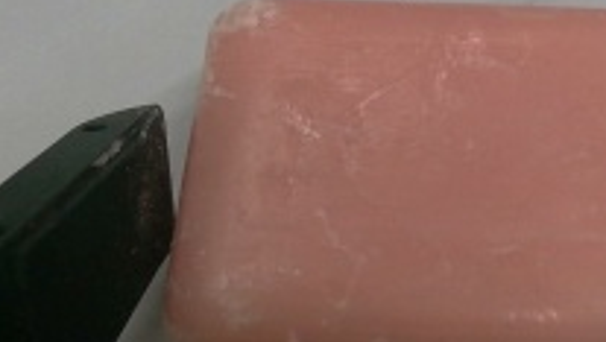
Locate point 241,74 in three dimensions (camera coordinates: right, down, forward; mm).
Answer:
(-7, -12, 79)

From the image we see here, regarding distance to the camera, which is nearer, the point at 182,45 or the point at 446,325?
the point at 446,325

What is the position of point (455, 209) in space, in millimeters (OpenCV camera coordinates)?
(17, 4, 70)

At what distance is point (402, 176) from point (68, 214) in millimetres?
35

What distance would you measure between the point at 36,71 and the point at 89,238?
0.206 feet

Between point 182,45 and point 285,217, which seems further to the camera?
point 182,45

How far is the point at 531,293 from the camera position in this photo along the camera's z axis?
6.6 cm

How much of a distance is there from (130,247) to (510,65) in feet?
0.171

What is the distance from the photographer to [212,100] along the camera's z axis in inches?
3.10

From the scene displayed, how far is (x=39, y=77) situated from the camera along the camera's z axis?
0.123 metres

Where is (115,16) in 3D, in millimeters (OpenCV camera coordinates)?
(-36, -31, 127)

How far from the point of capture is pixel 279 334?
6.8 cm

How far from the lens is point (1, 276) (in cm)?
6.3

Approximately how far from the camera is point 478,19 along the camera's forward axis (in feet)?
0.261

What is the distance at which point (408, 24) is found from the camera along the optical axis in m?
0.080

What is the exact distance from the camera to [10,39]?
0.127 metres

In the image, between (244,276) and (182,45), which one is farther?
(182,45)

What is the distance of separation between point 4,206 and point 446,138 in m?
0.047

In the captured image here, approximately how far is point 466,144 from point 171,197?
0.142 feet

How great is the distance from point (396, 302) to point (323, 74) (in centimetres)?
2.8

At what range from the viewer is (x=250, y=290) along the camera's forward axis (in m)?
0.069
